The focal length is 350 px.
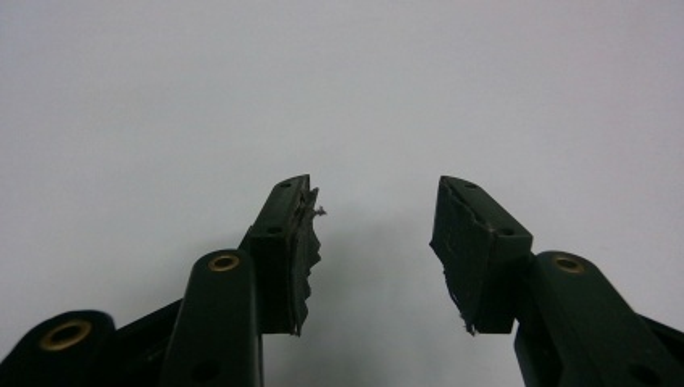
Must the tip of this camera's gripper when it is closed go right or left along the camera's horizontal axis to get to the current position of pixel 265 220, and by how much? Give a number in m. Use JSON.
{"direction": "left", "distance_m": 0.028}

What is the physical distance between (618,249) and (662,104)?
13.4 centimetres

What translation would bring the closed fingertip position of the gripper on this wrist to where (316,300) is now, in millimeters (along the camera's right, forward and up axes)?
(-20, 28, -36)

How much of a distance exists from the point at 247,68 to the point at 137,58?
0.072 m

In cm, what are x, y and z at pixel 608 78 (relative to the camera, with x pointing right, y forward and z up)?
(18.6, 24.3, 8.1)

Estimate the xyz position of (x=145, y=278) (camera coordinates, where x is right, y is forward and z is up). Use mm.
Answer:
(-81, 143, -35)

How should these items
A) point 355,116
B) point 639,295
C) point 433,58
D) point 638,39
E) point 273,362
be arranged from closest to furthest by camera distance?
point 273,362 → point 639,295 → point 355,116 → point 433,58 → point 638,39

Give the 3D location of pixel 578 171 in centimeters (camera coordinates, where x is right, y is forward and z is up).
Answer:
(13.0, 19.1, 1.2)

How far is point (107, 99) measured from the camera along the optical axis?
20.2 cm

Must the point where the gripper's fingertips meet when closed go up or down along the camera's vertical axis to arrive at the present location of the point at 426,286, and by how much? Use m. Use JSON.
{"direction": "down", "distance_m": 0.032}

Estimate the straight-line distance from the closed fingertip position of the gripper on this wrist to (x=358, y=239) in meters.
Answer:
0.048

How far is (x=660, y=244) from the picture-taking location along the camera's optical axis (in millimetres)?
167

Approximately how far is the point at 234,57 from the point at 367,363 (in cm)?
20.1

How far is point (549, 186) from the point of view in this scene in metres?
0.184

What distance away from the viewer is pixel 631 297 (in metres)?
0.151

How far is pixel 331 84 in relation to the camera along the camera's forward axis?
0.725 ft

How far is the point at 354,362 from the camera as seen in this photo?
0.425 ft

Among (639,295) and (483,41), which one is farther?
(483,41)

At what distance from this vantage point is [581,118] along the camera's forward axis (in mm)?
217

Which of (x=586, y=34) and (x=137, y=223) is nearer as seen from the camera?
(x=137, y=223)

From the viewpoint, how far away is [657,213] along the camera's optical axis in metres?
0.178

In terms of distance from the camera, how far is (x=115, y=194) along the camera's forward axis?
16.5 cm

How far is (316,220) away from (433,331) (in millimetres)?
68

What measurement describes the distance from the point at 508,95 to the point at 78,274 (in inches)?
9.86

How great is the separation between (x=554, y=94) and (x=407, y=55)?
100mm

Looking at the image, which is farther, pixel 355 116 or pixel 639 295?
pixel 355 116

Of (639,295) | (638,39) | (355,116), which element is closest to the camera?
(639,295)
